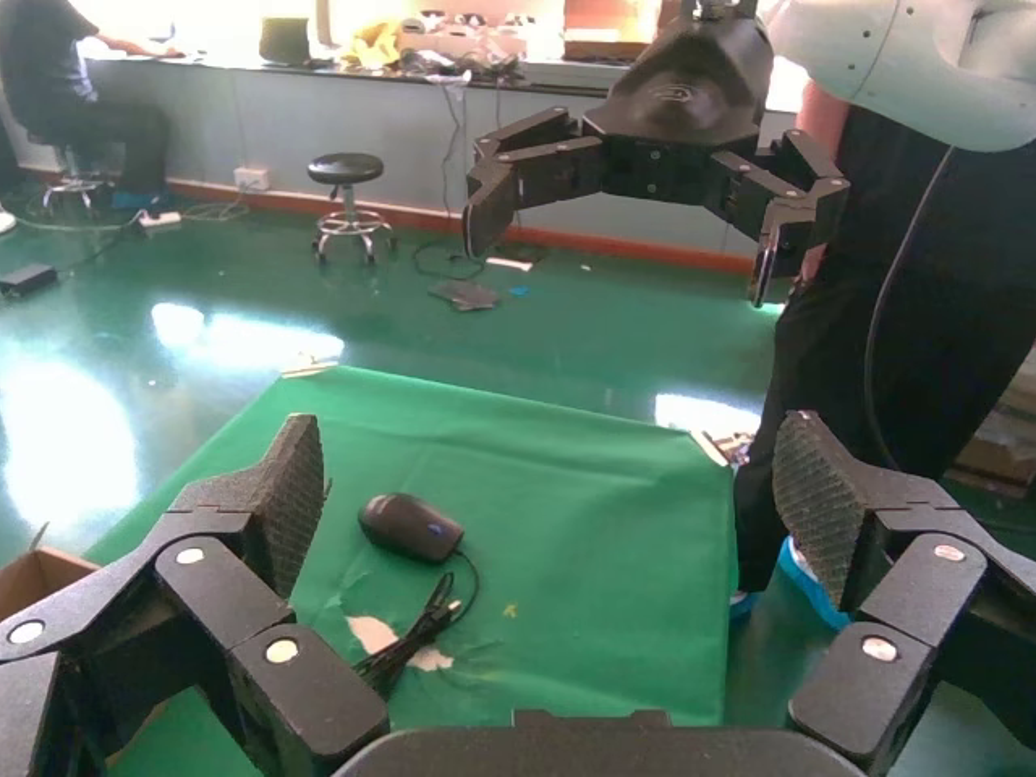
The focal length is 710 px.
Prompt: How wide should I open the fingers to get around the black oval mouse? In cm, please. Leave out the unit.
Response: 5.3

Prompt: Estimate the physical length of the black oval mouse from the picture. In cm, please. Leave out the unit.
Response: 10.0

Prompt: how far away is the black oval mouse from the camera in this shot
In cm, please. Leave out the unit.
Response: 66.9

